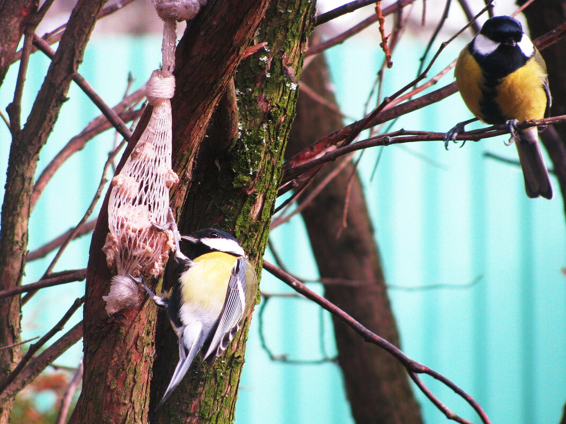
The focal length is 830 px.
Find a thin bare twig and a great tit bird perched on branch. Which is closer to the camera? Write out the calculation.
Thin bare twig: pixel (82, 219), depth: about 55.6 cm
Great tit bird perched on branch: pixel (507, 92), depth: about 62.0 cm
Comparison: 55.6 < 62.0
Closer: thin bare twig
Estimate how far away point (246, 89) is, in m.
0.50
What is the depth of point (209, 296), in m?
0.52
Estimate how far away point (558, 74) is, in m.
0.67
